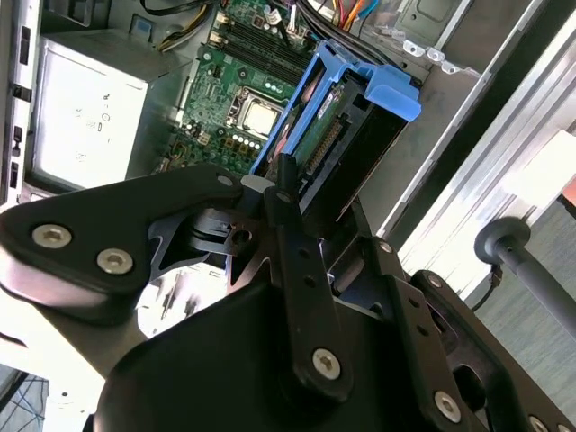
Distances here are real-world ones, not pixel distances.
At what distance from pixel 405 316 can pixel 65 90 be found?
308mm

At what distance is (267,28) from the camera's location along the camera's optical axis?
37.5cm

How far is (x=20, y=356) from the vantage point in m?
0.073

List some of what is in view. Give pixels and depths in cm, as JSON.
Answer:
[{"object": "disk", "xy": [346, 135], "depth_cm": 12.9}, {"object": "motherboard", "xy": [243, 98], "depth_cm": 41.7}]

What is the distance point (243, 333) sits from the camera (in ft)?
0.234

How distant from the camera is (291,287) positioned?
3.09 inches

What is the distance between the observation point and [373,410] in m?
0.068

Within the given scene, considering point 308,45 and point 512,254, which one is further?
point 512,254

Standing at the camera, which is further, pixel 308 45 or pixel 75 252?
pixel 308 45

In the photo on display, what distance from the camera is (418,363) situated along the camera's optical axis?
0.245ft

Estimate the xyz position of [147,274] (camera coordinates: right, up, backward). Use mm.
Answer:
(-28, -12, -70)

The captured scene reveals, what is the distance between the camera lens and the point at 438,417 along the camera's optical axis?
65 mm

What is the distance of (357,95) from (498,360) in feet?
0.301

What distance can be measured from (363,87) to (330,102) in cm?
1.7

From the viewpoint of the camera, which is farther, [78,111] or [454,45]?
[454,45]

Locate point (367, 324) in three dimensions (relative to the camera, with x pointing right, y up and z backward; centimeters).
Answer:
(2.0, -2.8, -8.9)

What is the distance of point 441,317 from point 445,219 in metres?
0.452

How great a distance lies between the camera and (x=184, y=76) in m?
0.396
